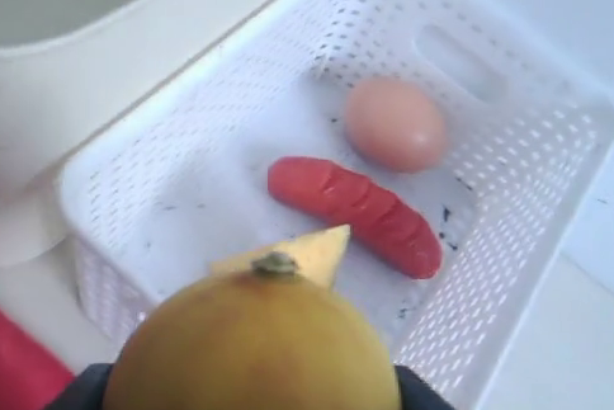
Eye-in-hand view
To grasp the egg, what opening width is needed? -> Approximately 0.051m.
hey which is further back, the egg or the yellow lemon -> The egg.
